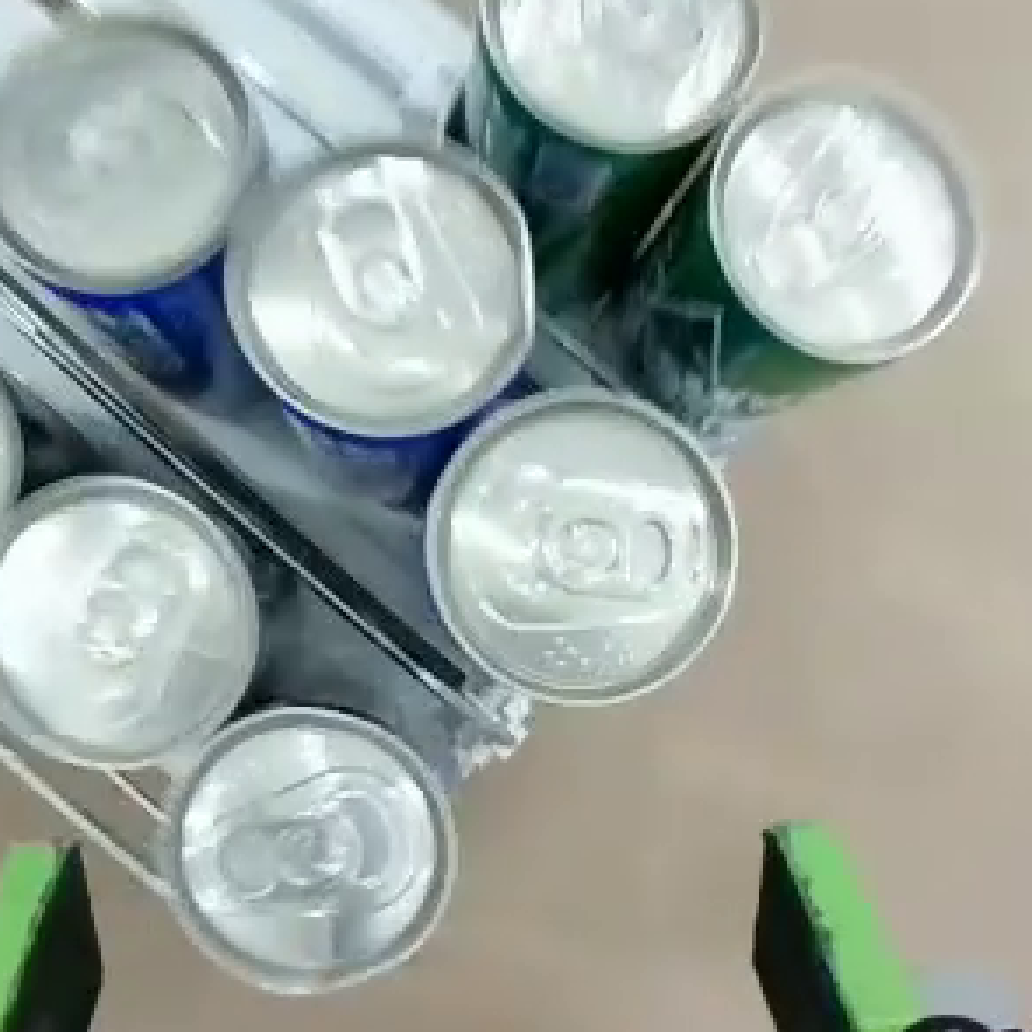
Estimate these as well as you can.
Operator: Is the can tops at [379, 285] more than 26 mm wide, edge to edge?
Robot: Yep.
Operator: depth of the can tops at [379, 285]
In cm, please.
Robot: 20.9 cm.
